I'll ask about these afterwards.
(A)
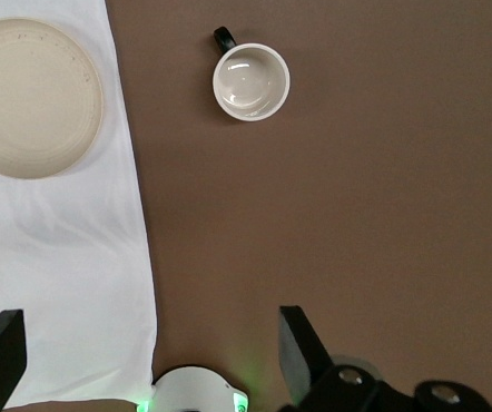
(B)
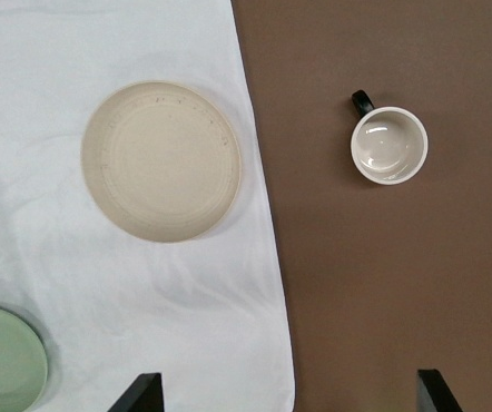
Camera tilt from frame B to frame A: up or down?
down
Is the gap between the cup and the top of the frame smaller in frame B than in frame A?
no
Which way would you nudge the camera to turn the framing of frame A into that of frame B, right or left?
left
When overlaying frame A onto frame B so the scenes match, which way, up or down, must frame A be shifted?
down
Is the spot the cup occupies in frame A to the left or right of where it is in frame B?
left
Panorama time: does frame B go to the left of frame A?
yes
